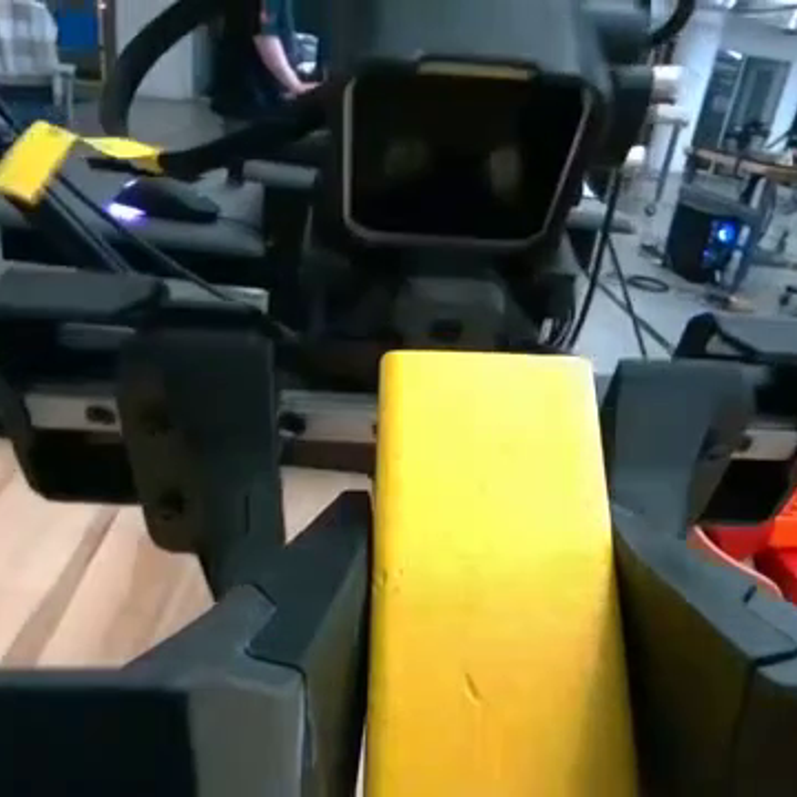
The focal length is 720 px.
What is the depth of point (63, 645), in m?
0.347
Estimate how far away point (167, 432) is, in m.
0.133
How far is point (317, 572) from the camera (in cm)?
7.8
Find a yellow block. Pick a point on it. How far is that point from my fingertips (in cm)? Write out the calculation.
Where the fingertips would meet: pixel (481, 527), depth ≈ 10.9 cm
Yellow block: pixel (499, 689), depth ≈ 8.0 cm
Forward = object depth - fingertip depth = 8.0 - 10.9 = -2.9 cm
Right of the fingertips ≈ -0.1 cm
Down from the fingertips ≈ 1.3 cm
Distance = sqrt(forward^2 + right^2 + down^2) = sqrt((-2.9)^2 + (-0.1)^2 + 1.3^2) = 3.2 cm
